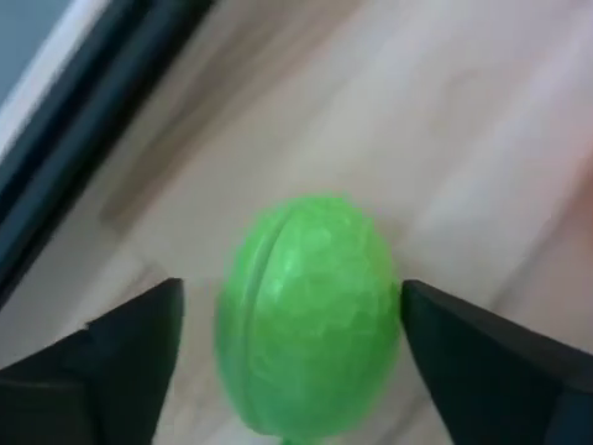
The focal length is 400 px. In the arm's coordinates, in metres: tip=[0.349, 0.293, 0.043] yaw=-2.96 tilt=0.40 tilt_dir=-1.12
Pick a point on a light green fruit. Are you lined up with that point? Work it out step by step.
Light green fruit: pixel (309, 315)
Where the gripper would land: (293, 296)
Offset right in the image ≈ 0.004 m
Offset up in the image ≈ -0.004 m
Image right, in the arm's axes = (cos(yaw), sin(yaw)) = (cos(-2.96), sin(-2.96)) = (-0.984, -0.181)
Image up, in the arm's axes = (-sin(yaw), cos(yaw)) = (0.181, -0.984)
Move = offset right · image right + offset up · image up = 0.004 · (-0.984, -0.181) + (-0.004) · (0.181, -0.984) = (-0.005, 0.003) m
New position = tip + move = (0.349, 0.293) + (-0.005, 0.003) = (0.344, 0.296) m
Length of the move = √((-0.005)² + 0.003²) = 0.006 m
Lined up (within 0.02 m)? 0.006 < 0.02, so yes
